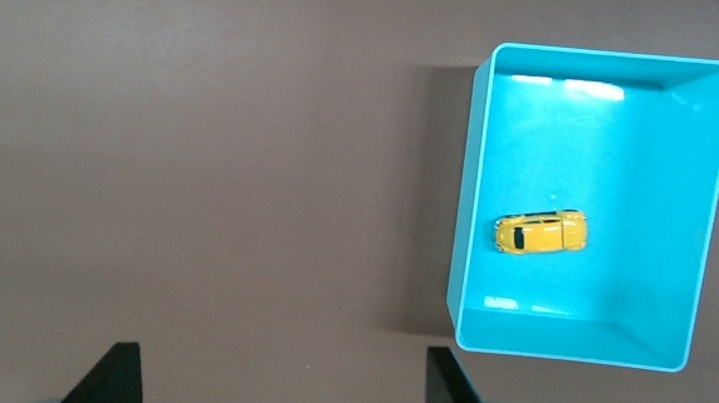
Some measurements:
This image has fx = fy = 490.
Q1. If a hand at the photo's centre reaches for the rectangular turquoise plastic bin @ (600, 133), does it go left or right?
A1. right

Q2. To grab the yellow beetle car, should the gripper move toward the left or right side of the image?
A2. right

